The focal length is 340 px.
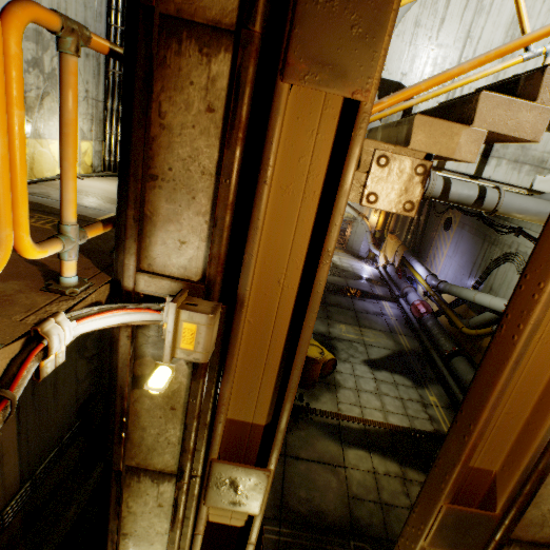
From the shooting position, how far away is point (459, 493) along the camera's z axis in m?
2.69

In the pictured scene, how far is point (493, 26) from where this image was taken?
599 cm

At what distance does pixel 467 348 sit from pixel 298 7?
15.7 metres

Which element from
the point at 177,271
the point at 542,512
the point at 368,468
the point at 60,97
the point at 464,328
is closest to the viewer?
the point at 60,97

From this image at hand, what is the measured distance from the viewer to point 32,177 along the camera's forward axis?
4054 millimetres

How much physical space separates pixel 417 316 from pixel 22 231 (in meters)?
17.3

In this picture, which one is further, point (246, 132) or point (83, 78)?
point (83, 78)

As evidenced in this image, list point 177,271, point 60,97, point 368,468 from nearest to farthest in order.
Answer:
1. point 60,97
2. point 177,271
3. point 368,468

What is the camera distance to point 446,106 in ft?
9.22

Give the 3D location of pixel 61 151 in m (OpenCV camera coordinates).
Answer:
(-1.05, -0.62, 1.72)

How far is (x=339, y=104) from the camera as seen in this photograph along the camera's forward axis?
5.80ft

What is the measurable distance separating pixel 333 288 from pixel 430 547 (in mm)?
16468

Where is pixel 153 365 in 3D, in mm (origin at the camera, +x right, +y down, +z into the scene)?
(-817, 605, 2382)

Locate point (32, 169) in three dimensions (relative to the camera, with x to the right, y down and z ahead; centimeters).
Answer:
(-278, -123, 402)

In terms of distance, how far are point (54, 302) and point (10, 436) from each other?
14.0ft

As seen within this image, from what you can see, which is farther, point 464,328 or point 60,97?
point 464,328

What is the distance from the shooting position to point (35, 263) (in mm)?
2223

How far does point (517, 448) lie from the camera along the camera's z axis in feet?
7.88

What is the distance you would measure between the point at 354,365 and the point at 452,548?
9.97 m

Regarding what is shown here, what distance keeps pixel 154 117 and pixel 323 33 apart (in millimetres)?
959

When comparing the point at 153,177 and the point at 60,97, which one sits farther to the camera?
the point at 153,177

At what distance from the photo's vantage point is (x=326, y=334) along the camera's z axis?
46.2 feet

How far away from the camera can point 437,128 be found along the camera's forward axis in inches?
92.6
